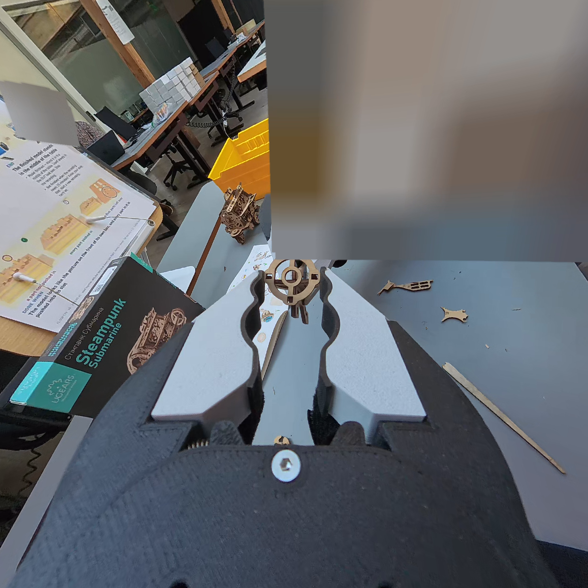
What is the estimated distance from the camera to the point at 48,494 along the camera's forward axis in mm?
378

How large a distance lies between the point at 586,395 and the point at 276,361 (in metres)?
0.303

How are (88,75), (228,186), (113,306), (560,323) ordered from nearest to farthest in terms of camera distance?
(560,323), (113,306), (228,186), (88,75)

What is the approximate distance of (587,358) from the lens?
217 millimetres

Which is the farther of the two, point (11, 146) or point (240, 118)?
point (240, 118)

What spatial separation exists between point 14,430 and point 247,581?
1485 mm

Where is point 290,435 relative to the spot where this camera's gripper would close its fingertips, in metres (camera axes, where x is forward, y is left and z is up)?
(0.129, 0.003, -0.177)

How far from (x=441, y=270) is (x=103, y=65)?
701.2 centimetres

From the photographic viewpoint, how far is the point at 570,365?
21.9 cm

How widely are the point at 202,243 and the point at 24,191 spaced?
32.0 cm

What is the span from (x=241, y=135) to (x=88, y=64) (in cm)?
612.7

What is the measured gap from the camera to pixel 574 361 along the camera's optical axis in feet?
0.719

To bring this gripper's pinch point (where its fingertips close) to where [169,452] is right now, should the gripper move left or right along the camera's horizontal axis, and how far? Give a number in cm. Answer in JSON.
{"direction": "left", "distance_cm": 2.8}

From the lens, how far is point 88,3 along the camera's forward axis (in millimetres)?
3072

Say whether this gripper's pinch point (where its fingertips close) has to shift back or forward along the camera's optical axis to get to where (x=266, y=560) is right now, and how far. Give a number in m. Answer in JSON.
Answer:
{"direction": "back", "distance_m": 0.114}

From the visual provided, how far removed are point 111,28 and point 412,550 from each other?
5.324 m

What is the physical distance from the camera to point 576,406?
204 mm

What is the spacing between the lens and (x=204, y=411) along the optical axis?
0.210ft

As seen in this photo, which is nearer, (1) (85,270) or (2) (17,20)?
(1) (85,270)

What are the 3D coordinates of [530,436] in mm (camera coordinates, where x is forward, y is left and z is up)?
(205, -196, -118)

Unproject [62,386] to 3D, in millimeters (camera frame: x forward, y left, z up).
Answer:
(256, 241, -96)

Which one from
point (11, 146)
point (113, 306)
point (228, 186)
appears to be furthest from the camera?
point (228, 186)

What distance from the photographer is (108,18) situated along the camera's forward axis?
10.348ft

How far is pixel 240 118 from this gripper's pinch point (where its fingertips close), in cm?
500.2

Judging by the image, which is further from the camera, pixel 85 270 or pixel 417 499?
pixel 85 270

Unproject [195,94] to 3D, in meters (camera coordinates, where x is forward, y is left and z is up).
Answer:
(2.801, 1.118, 2.262)

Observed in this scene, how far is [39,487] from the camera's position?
394 millimetres
